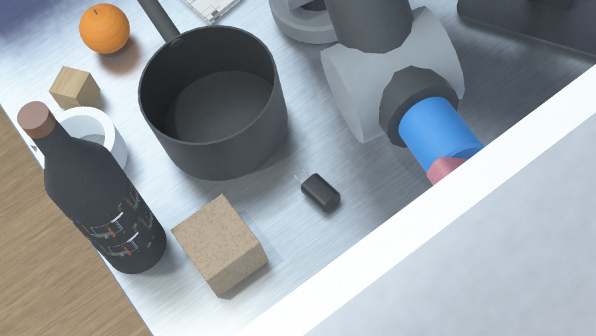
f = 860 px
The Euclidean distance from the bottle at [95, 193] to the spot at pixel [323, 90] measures 14.3 inches.
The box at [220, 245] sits 38.1 inches from the camera.
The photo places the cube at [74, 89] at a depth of 44.1 inches.
